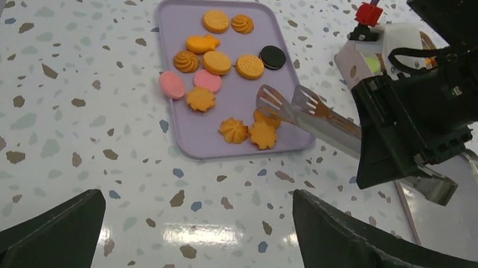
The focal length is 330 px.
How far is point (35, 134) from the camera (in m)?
0.42
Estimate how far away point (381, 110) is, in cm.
31.1
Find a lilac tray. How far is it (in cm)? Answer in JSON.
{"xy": [199, 139], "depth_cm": 46.8}
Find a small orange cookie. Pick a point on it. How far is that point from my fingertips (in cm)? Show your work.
Where the fingertips would meet: at (196, 195), depth ≈ 14.8 cm
Small orange cookie: at (201, 99), depth ≈ 48.2 cm
Ahead = object depth - fingertip depth = 48.2 - 14.8 = 33.4 cm
Right of the fingertips ≈ -1.2 cm
Down from the fingertips ≈ -8.7 cm
Straight-line distance = √(ahead² + right² + down²) = √(33.4² + (-1.2)² + (-8.7)²) = 34.5 cm
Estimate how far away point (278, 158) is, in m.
0.48
